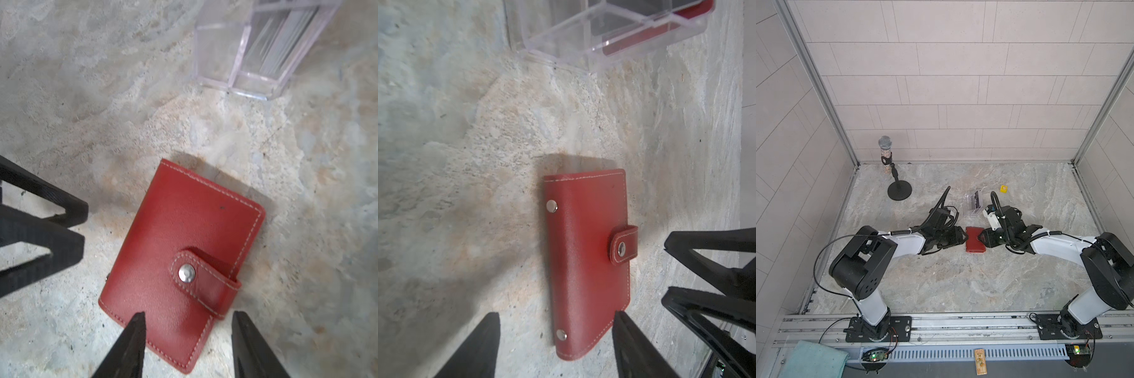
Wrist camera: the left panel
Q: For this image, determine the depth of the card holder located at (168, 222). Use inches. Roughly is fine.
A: 5 inches
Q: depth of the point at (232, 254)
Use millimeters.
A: 117 millimeters
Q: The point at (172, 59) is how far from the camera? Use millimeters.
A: 182 millimeters
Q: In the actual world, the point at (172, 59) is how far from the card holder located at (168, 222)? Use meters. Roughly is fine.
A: 0.13 meters
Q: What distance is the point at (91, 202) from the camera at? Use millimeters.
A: 184 millimeters
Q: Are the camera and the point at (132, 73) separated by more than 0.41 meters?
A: no
